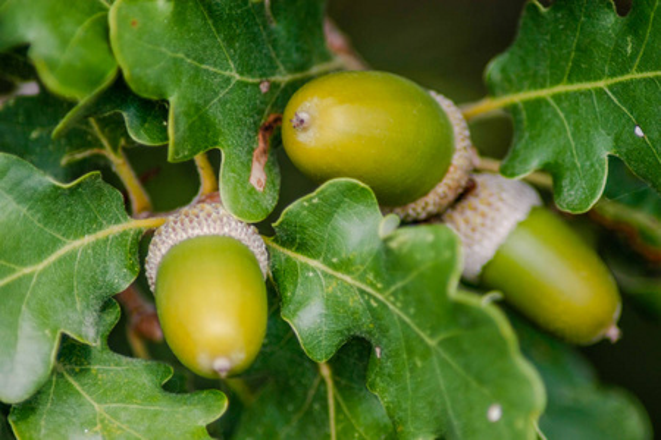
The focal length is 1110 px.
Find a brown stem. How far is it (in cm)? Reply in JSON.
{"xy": [263, 151], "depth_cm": 15.2}
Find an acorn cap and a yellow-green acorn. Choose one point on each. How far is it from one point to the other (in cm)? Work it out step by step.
Acorn cap: at (453, 173), depth ~ 16.2 cm
Yellow-green acorn: at (381, 140), depth ~ 14.5 cm
Difference in the image plane ~ 1.2 cm
Depth difference = 16.2 - 14.5 = 1.7 cm
Distance = sqrt(difference in the image plane**2 + depth difference**2) = sqrt(1.2**2 + 1.7**2) = 2.1 cm
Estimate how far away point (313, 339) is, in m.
0.144
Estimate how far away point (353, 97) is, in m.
0.144
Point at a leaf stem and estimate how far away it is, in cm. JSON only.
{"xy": [125, 173], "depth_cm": 16.5}
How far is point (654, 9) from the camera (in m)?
0.145
